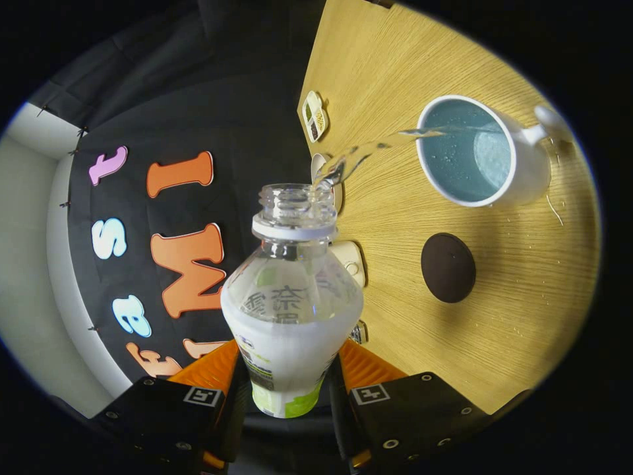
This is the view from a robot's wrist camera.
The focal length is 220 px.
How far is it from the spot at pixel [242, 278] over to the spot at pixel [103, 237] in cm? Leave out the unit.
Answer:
107.2
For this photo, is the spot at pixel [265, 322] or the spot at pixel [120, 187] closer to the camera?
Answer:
spot at pixel [265, 322]
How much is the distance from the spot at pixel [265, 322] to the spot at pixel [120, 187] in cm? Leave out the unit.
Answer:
108.4
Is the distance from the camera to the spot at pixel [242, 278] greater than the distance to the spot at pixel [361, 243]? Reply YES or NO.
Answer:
NO
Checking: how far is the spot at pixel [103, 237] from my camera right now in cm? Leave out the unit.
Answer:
62.3
